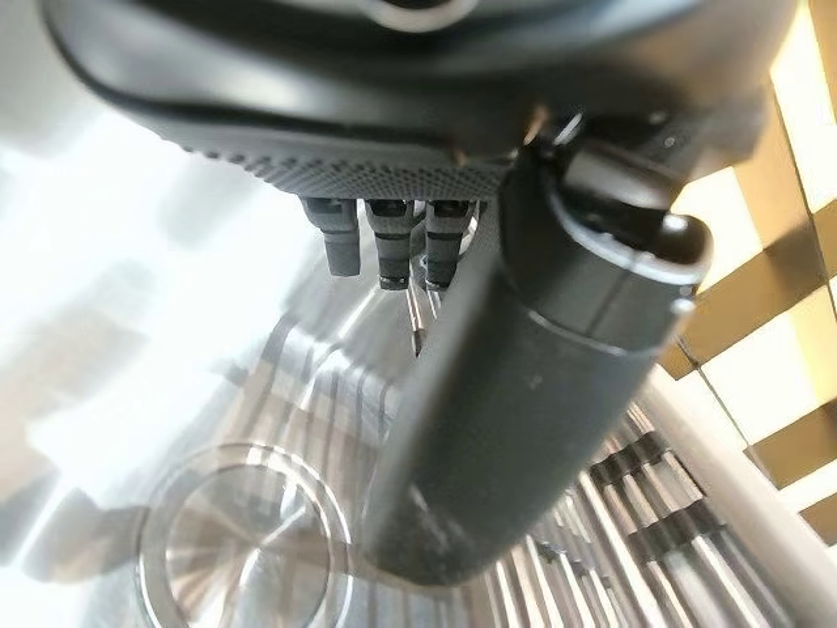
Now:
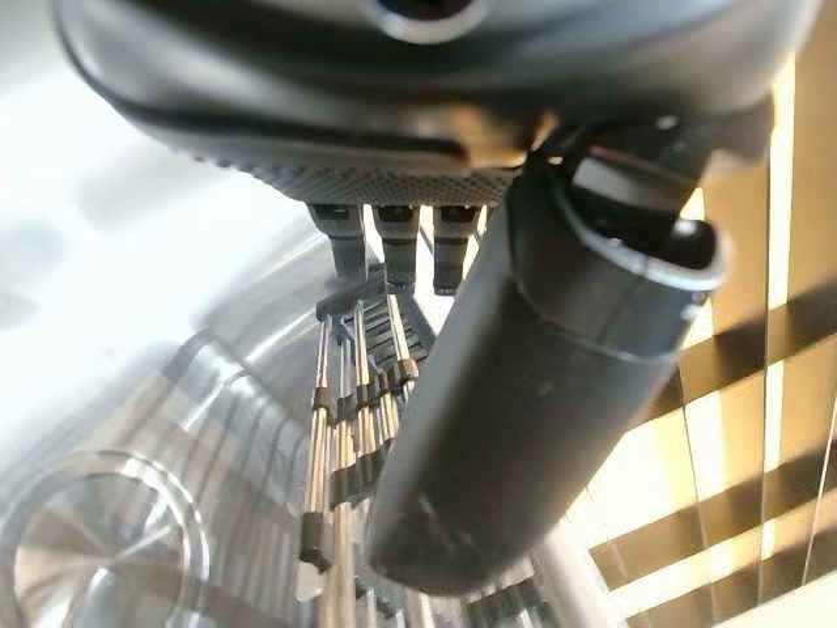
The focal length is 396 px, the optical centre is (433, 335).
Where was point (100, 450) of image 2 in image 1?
[221, 445]
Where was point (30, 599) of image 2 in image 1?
[188, 598]
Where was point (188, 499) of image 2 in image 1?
[315, 475]
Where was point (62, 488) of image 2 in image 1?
[195, 487]
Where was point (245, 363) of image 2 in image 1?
[333, 338]
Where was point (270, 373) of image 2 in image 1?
[359, 344]
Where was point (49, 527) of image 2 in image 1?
[191, 526]
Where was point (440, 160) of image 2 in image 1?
on the gripper
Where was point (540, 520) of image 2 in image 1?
on the gripper
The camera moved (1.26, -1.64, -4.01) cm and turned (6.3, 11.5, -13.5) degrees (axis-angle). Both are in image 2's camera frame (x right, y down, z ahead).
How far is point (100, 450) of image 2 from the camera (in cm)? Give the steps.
Match in image 1: (221, 445)
Lens distortion: small
Corrected for the turn = (221, 445) rotated by (-6.3, -11.5, 13.5) degrees = (64, 440)
Parallax in x = 64 - 100 = -36 px
Pixels from centre = 64 - 433 = -369 px
Depth = (focal length · move right - pixels from centre · move ahead) / parallax = (396 · 1.26 - (-369) · (-4.01)) / (-36) = (498.96 - 1479.69) / (-36) = -980.73 / (-36) = 27.2 cm
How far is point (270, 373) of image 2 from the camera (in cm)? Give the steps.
Match in image 1: (359, 344)
Lens distortion: small
Corrected for the turn = (359, 344) rotated by (-6.3, -11.5, 13.5) degrees = (267, 361)
Parallax in y = 361 - 373 = -12 px
Pixels from centre = 361 - 335 = 26 px
Depth = (focal length · move down - pixels from centre · move ahead) / parallax = (396 · (-1.64) - 26 · (-4.01)) / (-12) = (-649.44 - (-104.26)) / (-12) = -545.18 / (-12) = 45.4 cm
